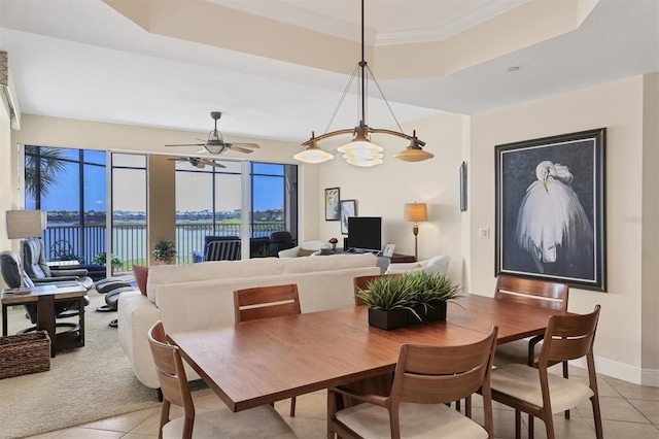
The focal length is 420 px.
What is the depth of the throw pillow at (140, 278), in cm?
340.0
